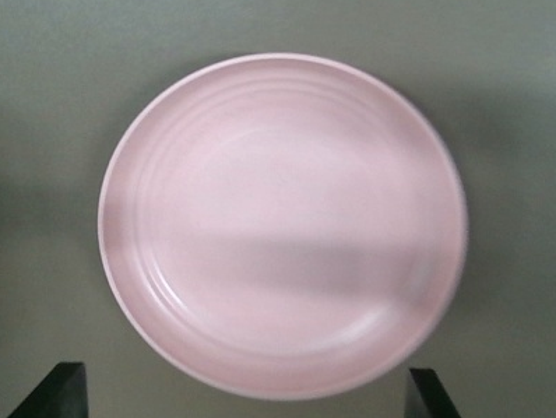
Q: According to the camera on the gripper, do we move up or down to point at the pink plate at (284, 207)? Format: JSON
A: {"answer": "up"}
Q: Along the tool's pointing axis, how far past the tip is the pink plate? Use centimetres. A rough figure will do. Format: JSON
A: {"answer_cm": 15}
Q: left or right of the gripper, the pink plate? Format: JSON
A: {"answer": "right"}
